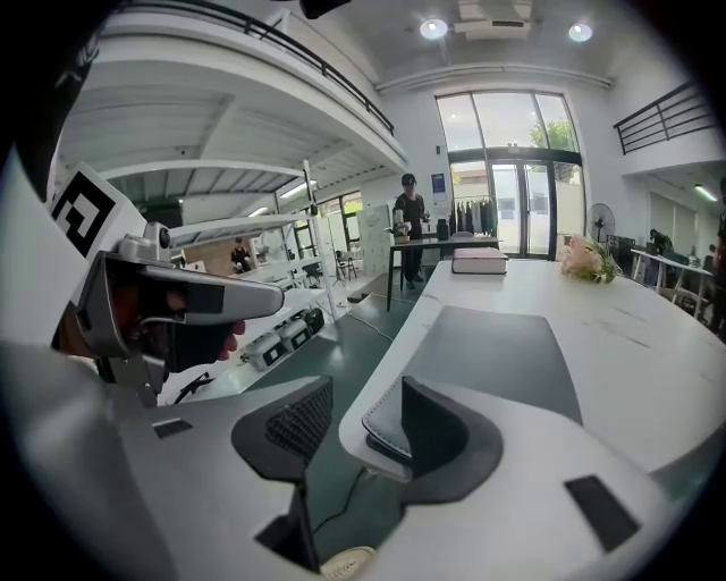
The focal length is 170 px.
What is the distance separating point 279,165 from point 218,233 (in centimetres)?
269.1

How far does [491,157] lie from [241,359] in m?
5.881

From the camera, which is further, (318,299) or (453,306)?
(318,299)

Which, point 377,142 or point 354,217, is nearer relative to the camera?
point 377,142

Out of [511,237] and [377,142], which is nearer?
[377,142]

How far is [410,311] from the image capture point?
6.581 feet

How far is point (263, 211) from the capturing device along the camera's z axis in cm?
447.4

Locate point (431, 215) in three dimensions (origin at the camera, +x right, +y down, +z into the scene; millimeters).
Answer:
(1550, -1848, 3841)

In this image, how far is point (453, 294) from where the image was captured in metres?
0.337

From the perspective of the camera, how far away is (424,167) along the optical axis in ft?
11.437

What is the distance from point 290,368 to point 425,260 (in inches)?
143.60

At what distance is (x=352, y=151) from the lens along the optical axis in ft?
9.072

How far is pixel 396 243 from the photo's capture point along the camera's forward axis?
71.50 inches

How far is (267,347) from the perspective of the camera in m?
1.411

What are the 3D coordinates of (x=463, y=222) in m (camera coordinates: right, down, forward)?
(2.172, -1.549, 3.470)

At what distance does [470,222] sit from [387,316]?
3.081 meters

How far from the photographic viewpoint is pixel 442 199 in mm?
3593

